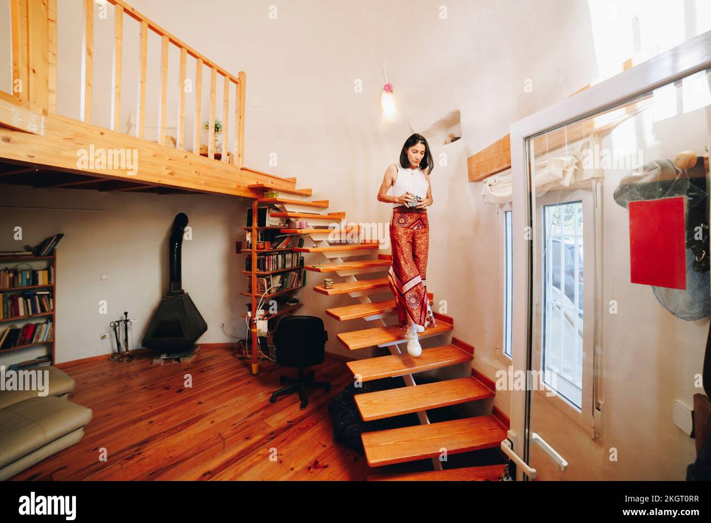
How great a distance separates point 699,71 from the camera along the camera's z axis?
23.4 inches

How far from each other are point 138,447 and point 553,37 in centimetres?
377

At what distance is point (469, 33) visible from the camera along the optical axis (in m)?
1.98

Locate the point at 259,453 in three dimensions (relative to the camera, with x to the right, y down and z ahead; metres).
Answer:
(-0.68, 1.36, 1.80)

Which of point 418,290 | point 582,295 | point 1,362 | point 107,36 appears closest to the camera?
point 582,295

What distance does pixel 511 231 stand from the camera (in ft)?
6.38

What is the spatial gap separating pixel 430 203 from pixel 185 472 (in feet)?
8.18

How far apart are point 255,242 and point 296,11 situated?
9.48ft

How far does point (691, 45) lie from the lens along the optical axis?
58 centimetres

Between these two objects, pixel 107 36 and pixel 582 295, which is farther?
pixel 107 36

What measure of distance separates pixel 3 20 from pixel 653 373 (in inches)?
233

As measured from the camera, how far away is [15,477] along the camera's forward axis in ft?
5.15

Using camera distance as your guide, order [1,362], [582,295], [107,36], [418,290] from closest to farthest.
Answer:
1. [582,295]
2. [418,290]
3. [1,362]
4. [107,36]

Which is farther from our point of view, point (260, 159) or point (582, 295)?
point (260, 159)

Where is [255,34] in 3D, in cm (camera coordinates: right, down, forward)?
(-133, -303, 337)

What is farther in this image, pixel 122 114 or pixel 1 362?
pixel 122 114

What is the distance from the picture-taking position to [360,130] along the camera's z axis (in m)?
3.19

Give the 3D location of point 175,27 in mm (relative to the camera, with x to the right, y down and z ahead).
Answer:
(-2406, -3132, 3381)

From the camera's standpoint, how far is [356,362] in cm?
200

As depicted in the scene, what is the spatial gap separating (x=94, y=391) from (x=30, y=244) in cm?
186

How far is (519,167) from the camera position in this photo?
1009 mm

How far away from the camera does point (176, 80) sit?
3.67 metres
